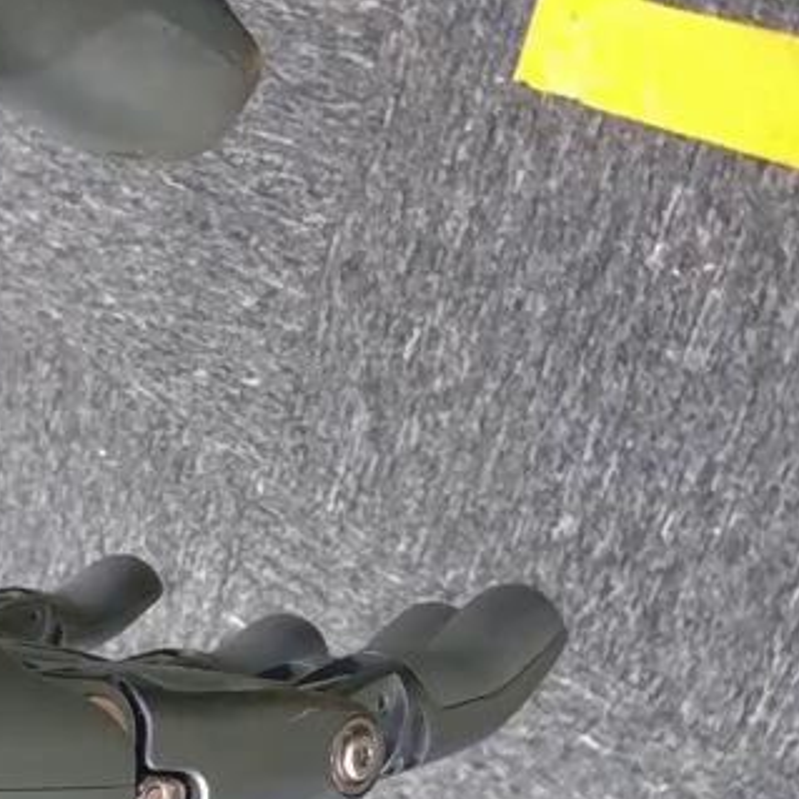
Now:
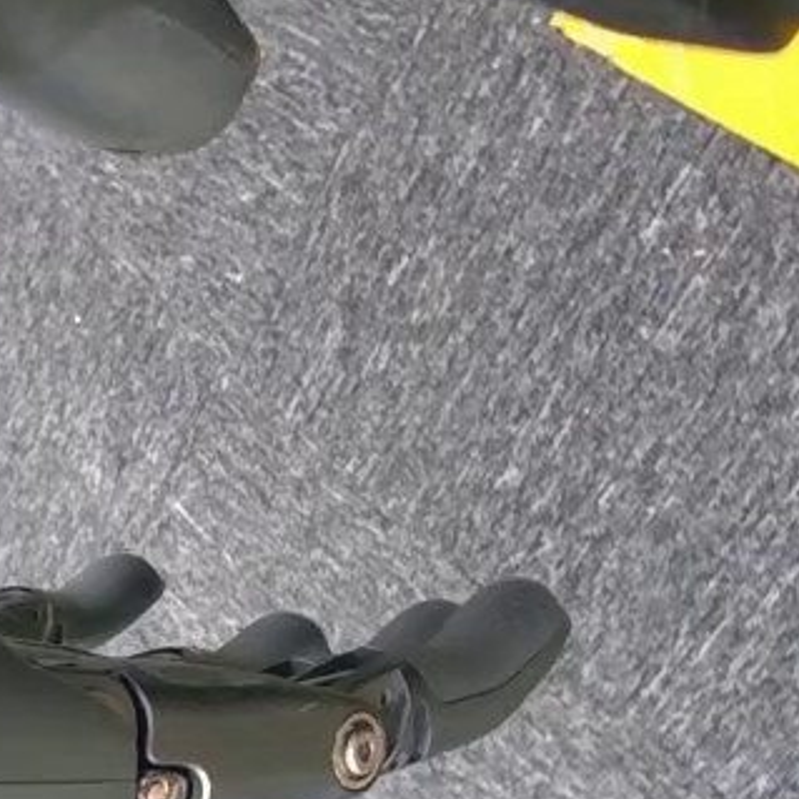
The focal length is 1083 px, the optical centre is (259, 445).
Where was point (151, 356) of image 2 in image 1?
[182, 475]
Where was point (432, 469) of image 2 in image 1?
[485, 533]
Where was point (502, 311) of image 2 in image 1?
[523, 363]
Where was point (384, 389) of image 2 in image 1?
[421, 462]
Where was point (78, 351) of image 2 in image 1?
[108, 484]
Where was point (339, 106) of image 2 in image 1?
[322, 197]
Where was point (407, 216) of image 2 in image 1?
[410, 289]
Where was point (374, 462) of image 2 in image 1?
[425, 537]
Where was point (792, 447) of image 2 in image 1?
out of view
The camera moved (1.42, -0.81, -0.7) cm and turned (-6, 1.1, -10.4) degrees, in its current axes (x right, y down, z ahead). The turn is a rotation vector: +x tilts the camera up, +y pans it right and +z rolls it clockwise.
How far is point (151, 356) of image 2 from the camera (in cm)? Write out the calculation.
Match in image 1: (182, 475)
Lens distortion: small
Without the rotation = (182, 475) rotated by (6, -1.1, 10.4) degrees = (167, 346)
Shift in x = 167 - 151 = 16 px
Pixels from centre = 167 - 259 = -92 px
Depth = (focal length * move right - pixels from centre * move ahead) / shift = (1083 * 1.42 - (-92) * (-0.7)) / 16 = (1537.86 - 64.4) / 16 = 1473.46 / 16 = 92.1 cm
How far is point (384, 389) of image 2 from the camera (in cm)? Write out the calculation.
Match in image 1: (421, 462)
Lens distortion: small
Without the rotation = (421, 462) rotated by (6, -1.1, 10.4) degrees = (405, 376)
Shift in x = 405 - 384 = 21 px
Pixels from centre = 405 - 259 = 146 px
Depth = (focal length * move right - pixels from centre * move ahead) / shift = (1083 * 1.42 - 146 * (-0.7)) / 21 = (1537.86 - (-102.2)) / 21 = 1640.06 / 21 = 78.1 cm
